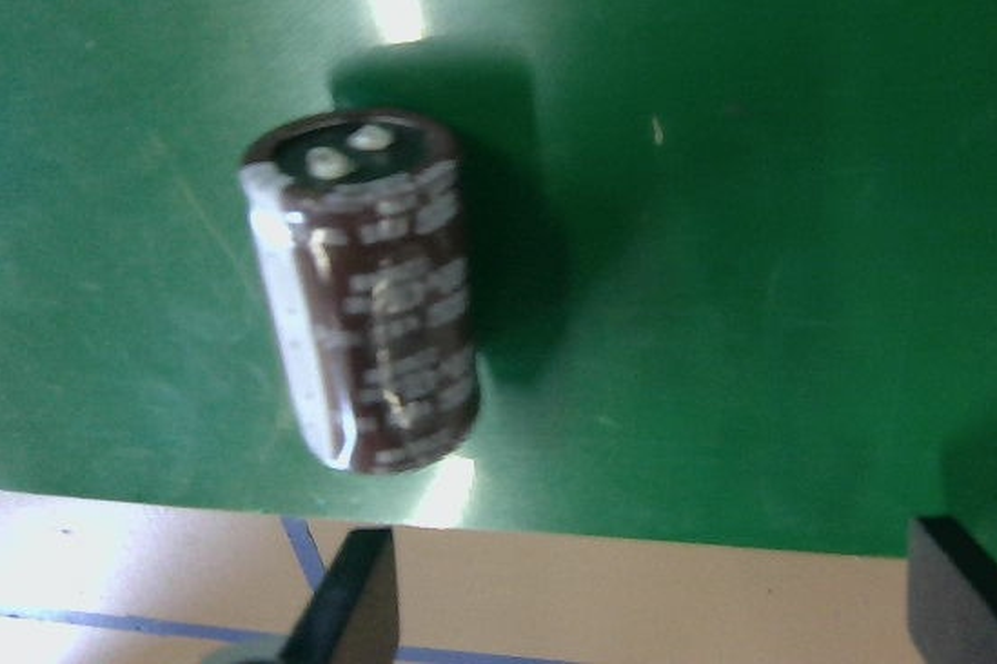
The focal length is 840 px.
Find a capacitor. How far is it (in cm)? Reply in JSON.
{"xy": [355, 202], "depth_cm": 10.7}
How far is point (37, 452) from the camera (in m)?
0.186
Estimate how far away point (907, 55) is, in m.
0.111
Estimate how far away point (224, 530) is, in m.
0.310
